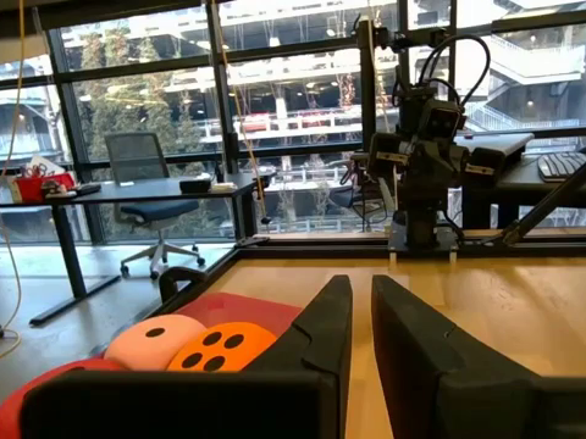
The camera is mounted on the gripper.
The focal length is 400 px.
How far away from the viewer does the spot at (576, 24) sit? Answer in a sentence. The camera is separated from the spot at (576, 24) by 1.896 m.
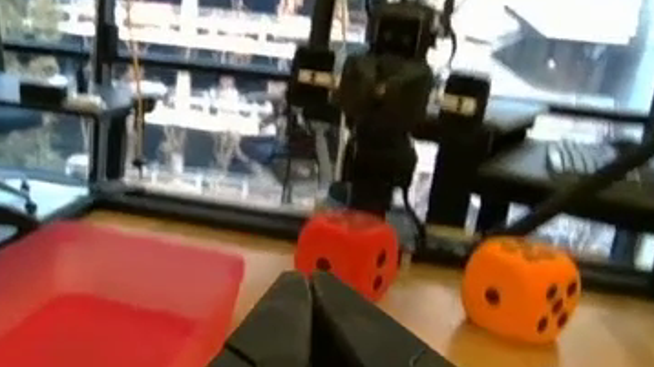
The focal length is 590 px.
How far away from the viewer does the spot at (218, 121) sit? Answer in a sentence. The camera is separated from the spot at (218, 121) by 2.301 m.
